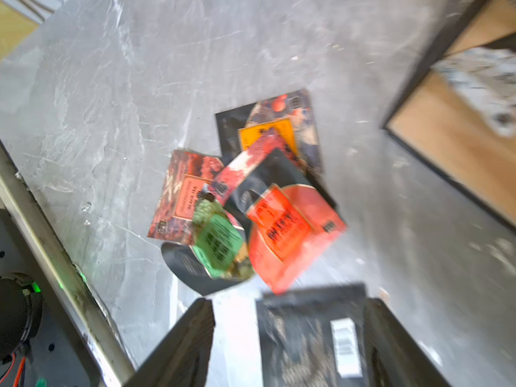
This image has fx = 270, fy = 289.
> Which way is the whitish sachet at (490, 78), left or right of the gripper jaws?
right
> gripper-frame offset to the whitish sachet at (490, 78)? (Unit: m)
right 0.170, then up 0.043, then forward 0.166
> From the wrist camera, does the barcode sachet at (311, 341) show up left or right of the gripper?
right
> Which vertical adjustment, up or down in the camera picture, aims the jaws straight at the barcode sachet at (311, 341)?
down
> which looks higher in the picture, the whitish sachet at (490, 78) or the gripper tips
the whitish sachet at (490, 78)
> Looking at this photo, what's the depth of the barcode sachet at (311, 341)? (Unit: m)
0.212
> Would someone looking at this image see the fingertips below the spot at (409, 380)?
no
